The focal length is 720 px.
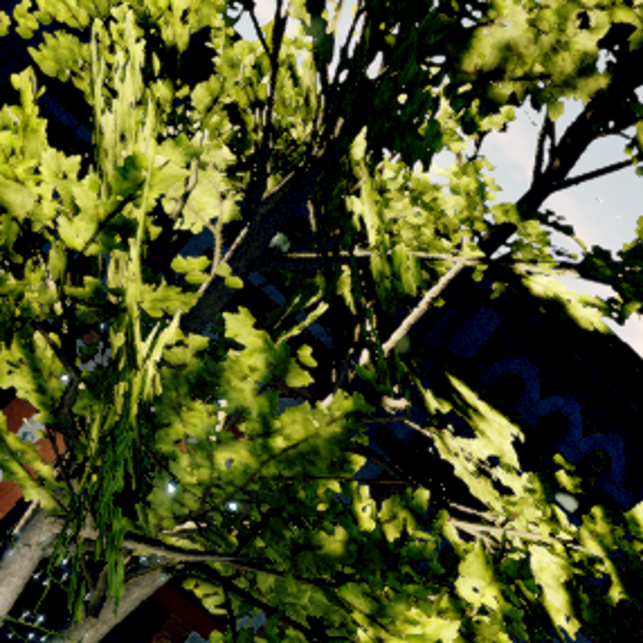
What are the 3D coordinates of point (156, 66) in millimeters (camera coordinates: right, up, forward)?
(-844, 1327, 3588)

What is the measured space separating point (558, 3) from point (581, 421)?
335 inches

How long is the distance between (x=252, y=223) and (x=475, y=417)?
486cm

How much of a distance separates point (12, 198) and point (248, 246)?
8.97ft

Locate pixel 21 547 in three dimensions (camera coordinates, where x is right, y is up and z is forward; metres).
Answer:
(-2.61, -1.90, 6.90)

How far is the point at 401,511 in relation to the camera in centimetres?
576

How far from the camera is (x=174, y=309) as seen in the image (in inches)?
196

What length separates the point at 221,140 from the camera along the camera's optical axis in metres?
7.20

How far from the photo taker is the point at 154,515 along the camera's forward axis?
21.2 ft

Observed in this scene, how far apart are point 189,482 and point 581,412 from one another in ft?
26.1

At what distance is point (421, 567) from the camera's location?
472 inches

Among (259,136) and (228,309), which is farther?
(228,309)

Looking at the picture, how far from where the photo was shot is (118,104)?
488 centimetres

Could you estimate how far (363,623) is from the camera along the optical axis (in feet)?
17.6

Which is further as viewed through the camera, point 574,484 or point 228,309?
point 228,309

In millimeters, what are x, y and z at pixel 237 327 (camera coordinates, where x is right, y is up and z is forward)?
(-581, 3, 5195)

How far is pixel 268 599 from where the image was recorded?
5.85m

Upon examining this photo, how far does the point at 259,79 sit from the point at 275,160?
1.06 metres

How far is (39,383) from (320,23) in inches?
144

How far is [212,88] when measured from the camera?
7186mm
